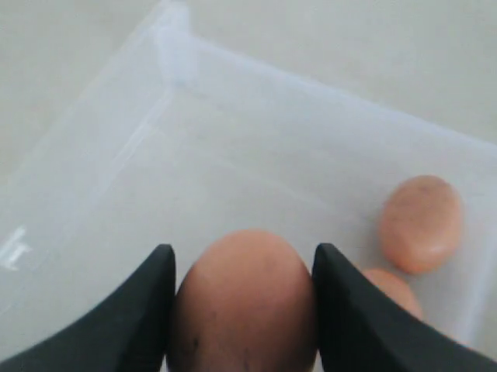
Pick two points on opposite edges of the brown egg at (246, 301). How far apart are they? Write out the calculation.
Physical size ≈ 3.6 cm
Edges: (175, 301), (314, 301)
Size in the image = 314 - 175 = 139 px
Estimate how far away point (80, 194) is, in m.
0.269
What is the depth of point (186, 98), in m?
0.301
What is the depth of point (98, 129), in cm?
29.2
